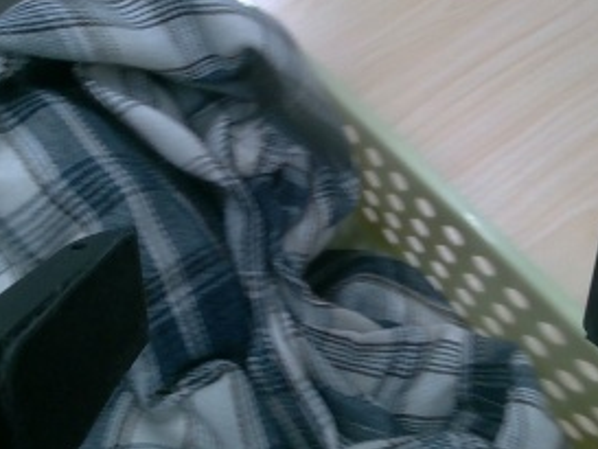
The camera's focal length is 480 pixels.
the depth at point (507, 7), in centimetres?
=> ~30.9 centimetres
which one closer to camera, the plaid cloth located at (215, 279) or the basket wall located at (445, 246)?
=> the plaid cloth
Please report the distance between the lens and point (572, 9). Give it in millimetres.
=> ~301 millimetres
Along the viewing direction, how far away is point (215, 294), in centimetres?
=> ~14.5 centimetres
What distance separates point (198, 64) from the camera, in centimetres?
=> ~17.3 centimetres
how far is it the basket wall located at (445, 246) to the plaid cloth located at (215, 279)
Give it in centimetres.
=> ~9.0 centimetres
